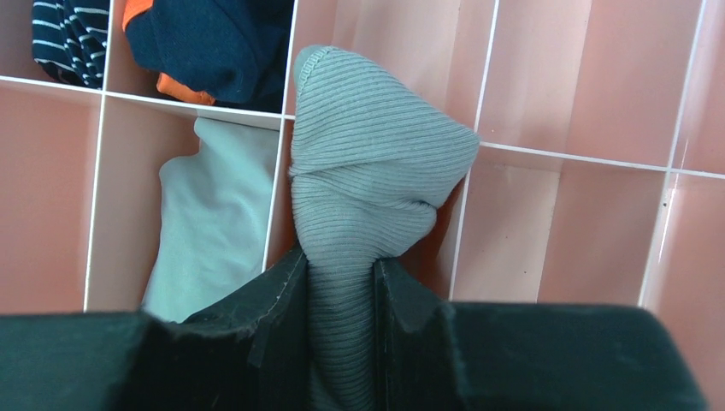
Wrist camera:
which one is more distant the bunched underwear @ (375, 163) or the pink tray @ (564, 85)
the pink tray
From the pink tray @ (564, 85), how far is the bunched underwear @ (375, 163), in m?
0.122 m
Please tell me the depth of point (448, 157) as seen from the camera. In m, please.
0.113 m
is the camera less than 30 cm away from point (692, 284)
yes
